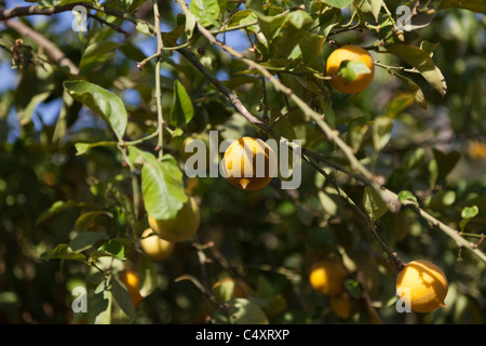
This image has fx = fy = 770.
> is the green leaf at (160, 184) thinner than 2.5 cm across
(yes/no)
No.
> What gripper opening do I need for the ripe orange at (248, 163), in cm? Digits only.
6.8
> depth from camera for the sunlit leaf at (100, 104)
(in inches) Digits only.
39.3
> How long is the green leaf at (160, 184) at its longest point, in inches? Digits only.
3.2
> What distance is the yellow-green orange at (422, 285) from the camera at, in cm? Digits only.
98.3
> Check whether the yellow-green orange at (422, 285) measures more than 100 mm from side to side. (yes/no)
No.
